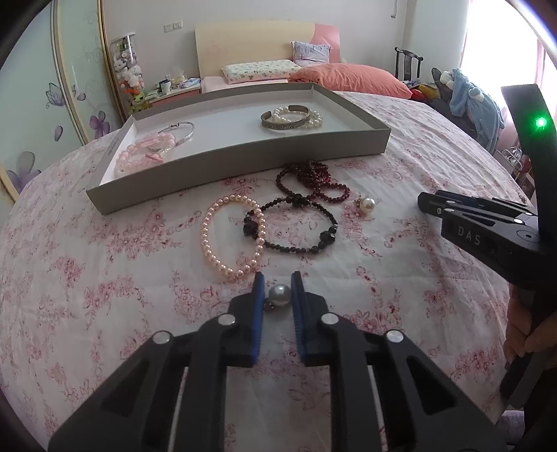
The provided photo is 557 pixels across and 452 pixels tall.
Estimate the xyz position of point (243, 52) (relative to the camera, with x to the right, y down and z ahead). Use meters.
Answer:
(-0.326, -1.643, 1.500)

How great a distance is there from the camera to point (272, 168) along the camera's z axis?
0.646ft

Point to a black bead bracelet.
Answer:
(327,236)

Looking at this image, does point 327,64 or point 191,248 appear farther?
point 327,64

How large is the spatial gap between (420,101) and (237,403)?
2.505 m

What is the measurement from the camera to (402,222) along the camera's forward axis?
6.28 inches

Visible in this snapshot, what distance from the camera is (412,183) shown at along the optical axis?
0.635 feet

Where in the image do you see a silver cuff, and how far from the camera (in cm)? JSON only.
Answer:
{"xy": [284, 126], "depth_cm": 23.7}

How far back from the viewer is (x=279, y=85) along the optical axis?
0.309m

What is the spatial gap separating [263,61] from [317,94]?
75.35 inches

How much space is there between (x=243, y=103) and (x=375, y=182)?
0.254 m

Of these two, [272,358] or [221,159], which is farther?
[221,159]

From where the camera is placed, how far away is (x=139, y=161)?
7.75 inches

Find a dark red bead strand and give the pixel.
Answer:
(313, 177)

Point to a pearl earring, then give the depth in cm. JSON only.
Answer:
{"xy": [279, 296], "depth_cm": 11.5}

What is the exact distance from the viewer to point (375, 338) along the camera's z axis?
0.069 m

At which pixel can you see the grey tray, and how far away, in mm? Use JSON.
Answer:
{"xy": [244, 163], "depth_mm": 181}

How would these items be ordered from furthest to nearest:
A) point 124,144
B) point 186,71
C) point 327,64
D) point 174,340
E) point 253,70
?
point 186,71, point 253,70, point 327,64, point 124,144, point 174,340

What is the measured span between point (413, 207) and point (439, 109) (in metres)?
2.061

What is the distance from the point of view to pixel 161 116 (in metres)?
0.277

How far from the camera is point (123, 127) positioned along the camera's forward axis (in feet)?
0.747

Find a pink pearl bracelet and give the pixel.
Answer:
(205, 243)

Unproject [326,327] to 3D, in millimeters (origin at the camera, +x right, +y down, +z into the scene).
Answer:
(18, 38, 72)
